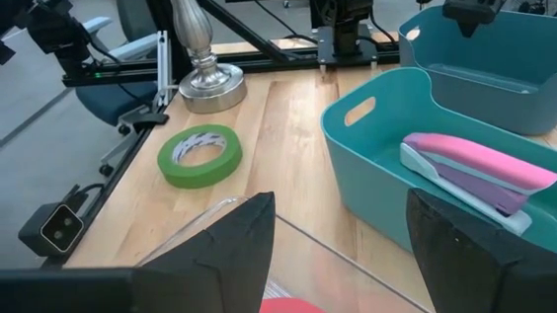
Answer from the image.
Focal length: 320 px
If the robot kept only the left half of the image, would the pink stapler still be visible? no
Is the green tape roll the wrong answer to 'which is more to the right in this image, the green tape roll or the pink stapler?' yes
Would telling the robot to swing its gripper rightward in the camera frame send it toward it or away from it, with respect to the green tape roll? away from it
